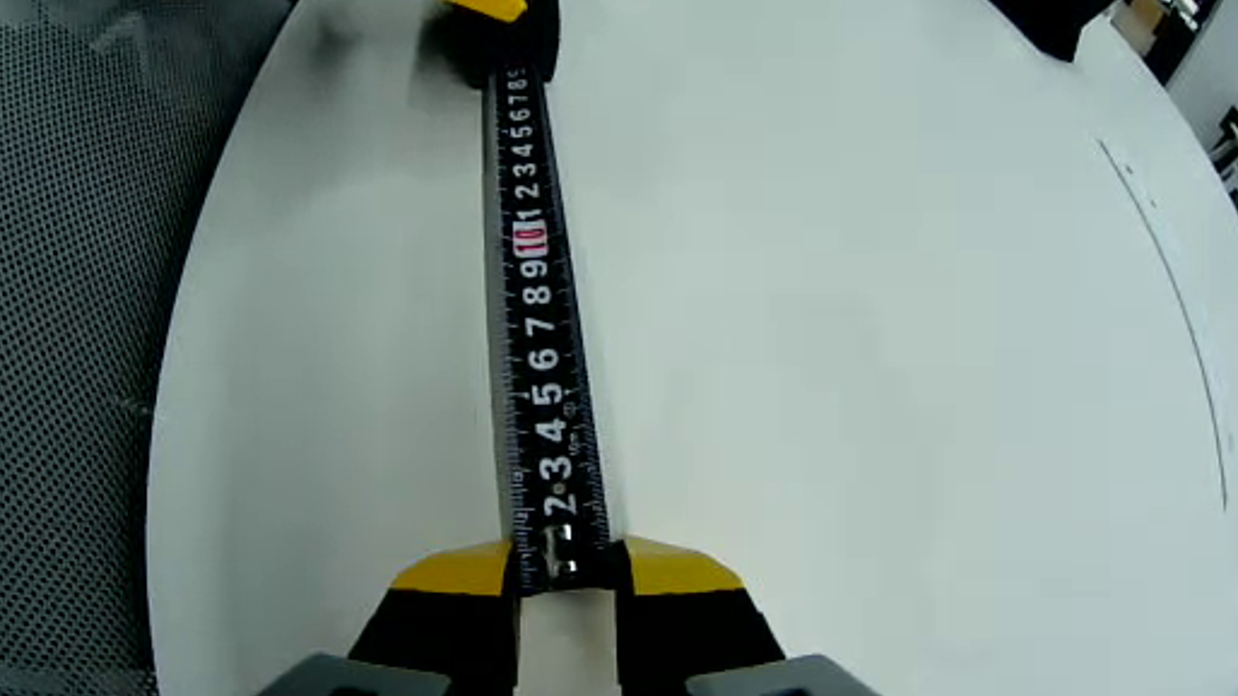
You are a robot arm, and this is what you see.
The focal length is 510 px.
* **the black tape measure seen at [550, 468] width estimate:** 0.026 m
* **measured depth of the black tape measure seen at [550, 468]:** 0.125 m
